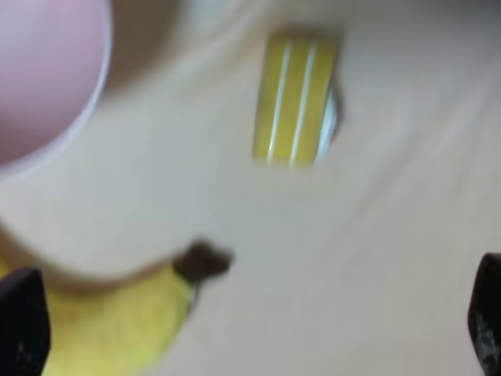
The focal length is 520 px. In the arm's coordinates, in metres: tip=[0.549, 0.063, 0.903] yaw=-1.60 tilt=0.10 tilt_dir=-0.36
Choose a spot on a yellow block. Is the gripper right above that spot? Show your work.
Yellow block: pixel (296, 119)
Where the gripper would land: (232, 133)
Error right in the picture ~ 0.032 m
Error up in the picture ~ 0.014 m
Picture right, in the arm's axes = (cos(yaw), sin(yaw)) = (cos(-1.60), sin(-1.60)) = (-0.029, -1.000)
Picture up, in the arm's axes = (-sin(yaw), cos(yaw)) = (1.000, -0.029)
Move = error right * picture right + error up * picture up = 0.032 * (-0.029, -1.000) + 0.014 * (1.000, -0.029) = (0.013, -0.032) m
New position = tip + move = (0.549, 0.063) + (0.013, -0.032) = (0.562, 0.031) m
Distance to move = sqrt(0.013**2 + (-0.032)**2) = 0.035 m
Lined up (within 0.02 m)? 0.035 >= 0.02, so no
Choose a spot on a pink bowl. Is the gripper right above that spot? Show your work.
Pink bowl: pixel (36, 20)
Where the gripper would land: (232, 133)
Error right in the picture ~ -0.098 m
Error up in the picture ~ 0.060 m
Picture right, in the arm's axes = (cos(yaw), sin(yaw)) = (cos(-1.60), sin(-1.60)) = (-0.029, -1.000)
Picture up, in the arm's axes = (-sin(yaw), cos(yaw)) = (1.000, -0.029)
Move = error right * picture right + error up * picture up = -0.098 * (-0.029, -1.000) + 0.060 * (1.000, -0.029) = (0.063, 0.096) m
New position = tip + move = (0.549, 0.063) + (0.063, 0.096) = (0.612, 0.159) m
Distance to move = sqrt(0.063**2 + 0.096**2) = 0.115 m
Lined up (within 0.02 m)? 0.115 >= 0.02, so no
